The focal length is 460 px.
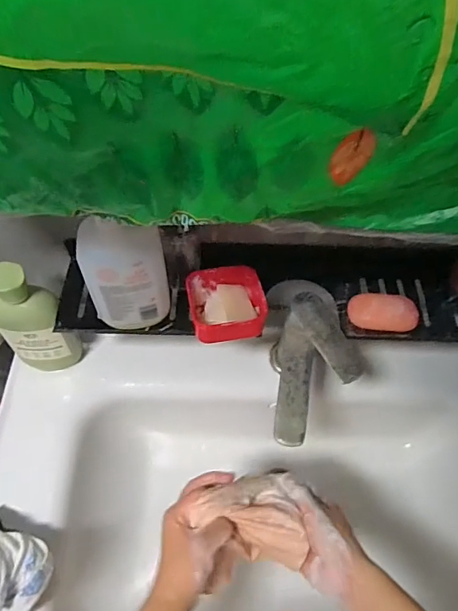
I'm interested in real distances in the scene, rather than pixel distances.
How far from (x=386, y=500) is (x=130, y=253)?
581 mm

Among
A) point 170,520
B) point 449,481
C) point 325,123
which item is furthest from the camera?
point 449,481

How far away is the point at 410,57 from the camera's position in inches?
7.60

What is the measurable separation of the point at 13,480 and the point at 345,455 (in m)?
0.513

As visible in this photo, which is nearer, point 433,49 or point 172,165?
point 433,49

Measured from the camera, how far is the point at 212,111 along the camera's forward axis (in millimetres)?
223

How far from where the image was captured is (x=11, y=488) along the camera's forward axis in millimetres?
624

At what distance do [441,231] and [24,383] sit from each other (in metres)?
0.589

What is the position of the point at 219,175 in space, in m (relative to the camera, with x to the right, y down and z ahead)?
(-0.005, -0.075, 0.266)

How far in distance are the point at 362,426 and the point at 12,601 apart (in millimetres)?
544

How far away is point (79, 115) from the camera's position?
214 mm

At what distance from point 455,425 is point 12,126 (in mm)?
704

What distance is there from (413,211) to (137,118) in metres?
0.206

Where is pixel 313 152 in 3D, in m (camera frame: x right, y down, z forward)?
(0.045, -0.081, 0.245)

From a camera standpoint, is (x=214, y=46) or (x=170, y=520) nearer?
(x=214, y=46)

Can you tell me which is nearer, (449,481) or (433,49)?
(433,49)

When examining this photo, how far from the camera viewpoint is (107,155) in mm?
246

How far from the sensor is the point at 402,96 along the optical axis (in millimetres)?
210

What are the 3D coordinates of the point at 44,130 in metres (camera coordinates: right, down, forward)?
(-0.087, -0.082, 0.216)

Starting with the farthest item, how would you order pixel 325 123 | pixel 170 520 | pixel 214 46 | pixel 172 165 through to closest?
pixel 170 520, pixel 172 165, pixel 325 123, pixel 214 46

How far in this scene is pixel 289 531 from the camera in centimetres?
45.6

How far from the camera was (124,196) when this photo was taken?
0.281 m

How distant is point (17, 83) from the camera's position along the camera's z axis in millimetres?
188
